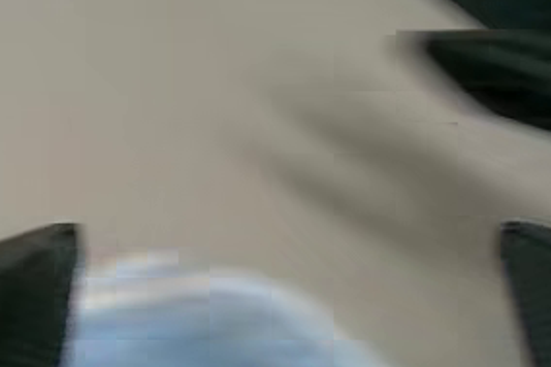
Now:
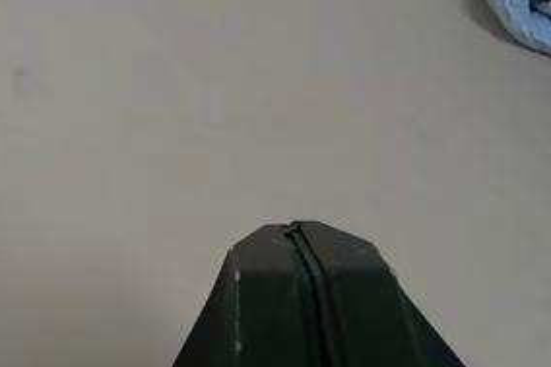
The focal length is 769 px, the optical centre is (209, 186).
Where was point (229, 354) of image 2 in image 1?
on the gripper
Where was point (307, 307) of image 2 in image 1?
on the gripper
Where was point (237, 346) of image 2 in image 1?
on the gripper
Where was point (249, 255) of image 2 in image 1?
on the gripper
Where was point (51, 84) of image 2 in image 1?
out of view
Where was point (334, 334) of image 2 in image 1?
on the gripper
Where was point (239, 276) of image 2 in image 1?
on the gripper
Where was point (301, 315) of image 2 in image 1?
on the gripper
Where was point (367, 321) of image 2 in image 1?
on the gripper
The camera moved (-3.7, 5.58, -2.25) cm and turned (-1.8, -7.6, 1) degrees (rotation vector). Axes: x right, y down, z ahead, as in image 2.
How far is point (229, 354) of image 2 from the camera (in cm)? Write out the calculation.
In image 1: it moves with the camera, so can't triangulate
Depth by eye ≈ 6.5 cm
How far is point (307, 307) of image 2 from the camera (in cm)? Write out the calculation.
In image 1: it moves with the camera, so can't triangulate
Depth by eye ≈ 7.1 cm
